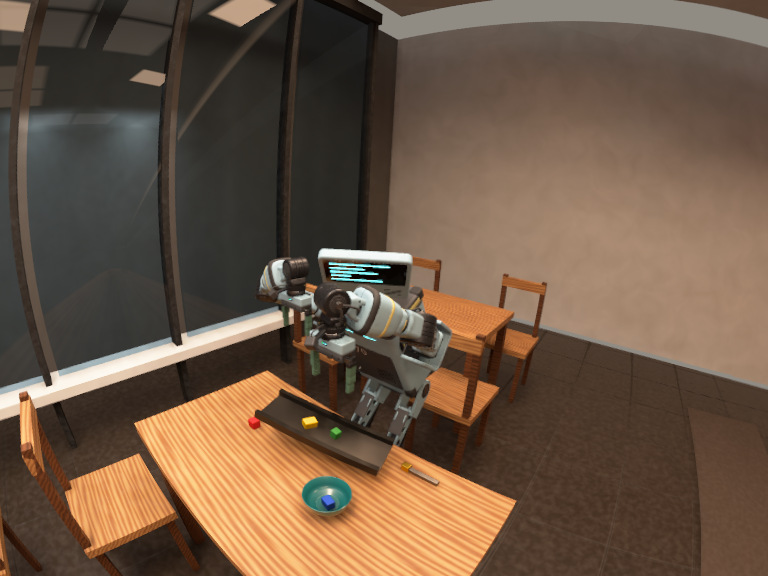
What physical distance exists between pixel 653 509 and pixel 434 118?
530.5 centimetres

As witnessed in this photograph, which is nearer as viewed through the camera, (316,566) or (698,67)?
(316,566)

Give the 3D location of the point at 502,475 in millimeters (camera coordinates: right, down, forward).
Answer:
(757, 1197, 1996)

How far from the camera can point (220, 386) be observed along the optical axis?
9.133ft

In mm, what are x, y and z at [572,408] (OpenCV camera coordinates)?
(1625, 1039, 2688)

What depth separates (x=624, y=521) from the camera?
1.479 m

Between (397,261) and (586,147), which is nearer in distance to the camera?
(397,261)

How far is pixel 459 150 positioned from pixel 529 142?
41.12 inches

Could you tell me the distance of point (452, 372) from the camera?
2357mm

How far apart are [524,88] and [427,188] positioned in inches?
82.14

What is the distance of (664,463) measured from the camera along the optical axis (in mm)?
1874

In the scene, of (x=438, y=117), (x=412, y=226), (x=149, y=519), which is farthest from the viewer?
(x=412, y=226)

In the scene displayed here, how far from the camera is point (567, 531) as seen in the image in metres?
1.501

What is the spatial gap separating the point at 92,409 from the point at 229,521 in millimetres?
2356

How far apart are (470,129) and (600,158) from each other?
73.06 inches

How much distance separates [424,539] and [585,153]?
447.5cm

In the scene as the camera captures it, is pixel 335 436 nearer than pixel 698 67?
Yes

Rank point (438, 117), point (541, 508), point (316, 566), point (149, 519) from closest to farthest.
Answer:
point (316, 566) < point (149, 519) < point (541, 508) < point (438, 117)

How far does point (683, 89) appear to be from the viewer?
9.021ft

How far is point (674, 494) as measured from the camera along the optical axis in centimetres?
157.0

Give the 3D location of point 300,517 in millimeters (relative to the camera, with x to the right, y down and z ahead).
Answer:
(-239, 658, 867)

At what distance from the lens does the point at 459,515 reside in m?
0.902

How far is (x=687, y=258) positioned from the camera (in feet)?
10.539
